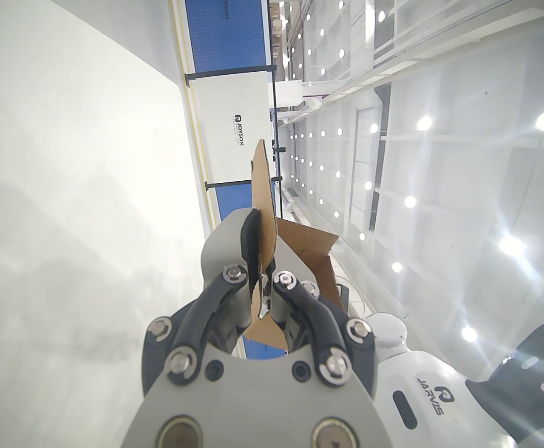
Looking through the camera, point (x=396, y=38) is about 3.6 m away.
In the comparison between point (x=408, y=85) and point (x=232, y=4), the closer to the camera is point (x=232, y=4).
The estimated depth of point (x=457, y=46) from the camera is 2.8 m.
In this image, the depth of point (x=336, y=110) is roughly 6.3 m.
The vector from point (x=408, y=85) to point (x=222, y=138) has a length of 4.2 m.
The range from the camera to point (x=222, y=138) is 2.9 m.
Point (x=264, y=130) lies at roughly 2.9 m from the camera.
